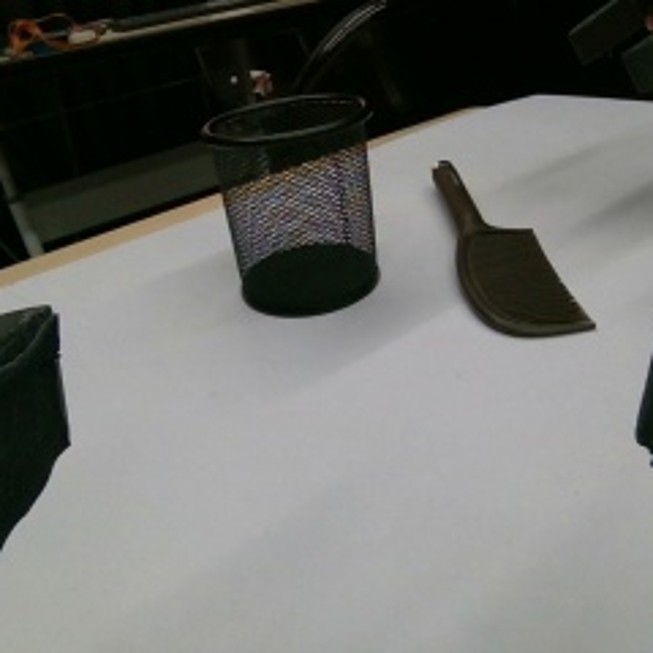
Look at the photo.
How long is the cup in actual size?
1. 0.123m 2. 0.082m 3. 0.184m
1
Estimate the cup's real width, not how big it looks in the image.
1. 0.600m 2. 0.077m 3. 0.153m 4. 0.303m
2
what is distance of the comb to the camera
1. 0.466m 2. 0.659m 3. 0.330m 4. 0.234m
3
Checking: how far is the cup from my camera right now?
1. 0.136m 2. 0.298m 3. 0.649m 4. 1.416m
2
